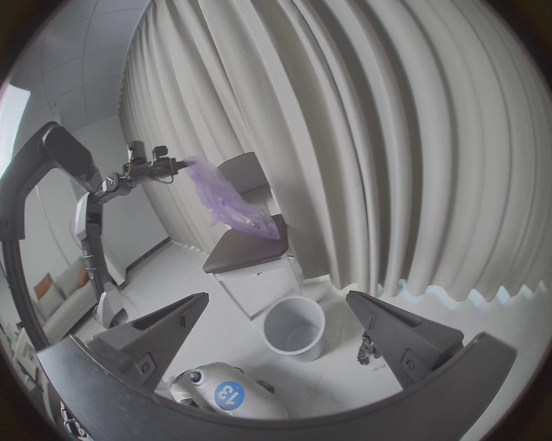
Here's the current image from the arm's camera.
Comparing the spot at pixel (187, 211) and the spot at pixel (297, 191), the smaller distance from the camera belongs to the spot at pixel (297, 191).
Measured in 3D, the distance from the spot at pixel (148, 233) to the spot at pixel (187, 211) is 1.956 metres.
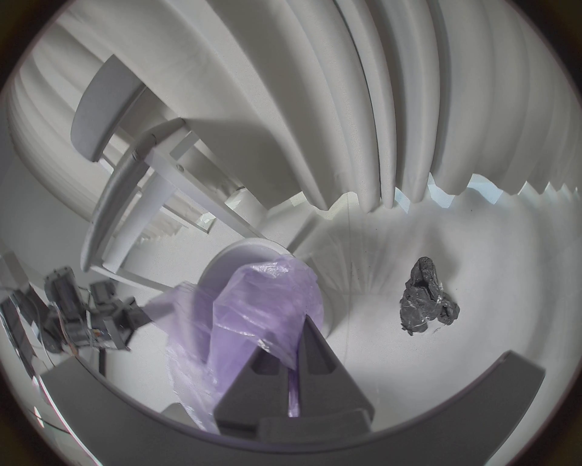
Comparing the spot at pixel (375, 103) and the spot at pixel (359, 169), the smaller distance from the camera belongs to the spot at pixel (375, 103).
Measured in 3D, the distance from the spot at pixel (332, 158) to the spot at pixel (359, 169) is 0.077 metres.
